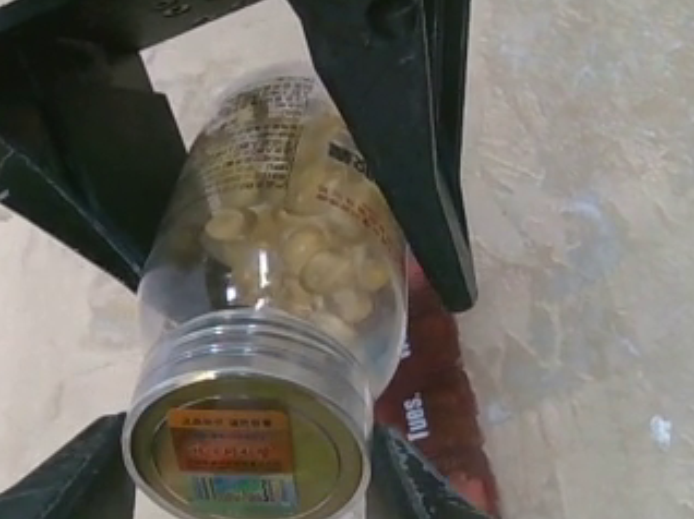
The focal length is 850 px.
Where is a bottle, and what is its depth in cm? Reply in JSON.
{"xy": [271, 291], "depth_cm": 14.5}
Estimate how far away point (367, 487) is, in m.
0.14
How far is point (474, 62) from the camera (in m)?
0.35
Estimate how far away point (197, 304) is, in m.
0.15
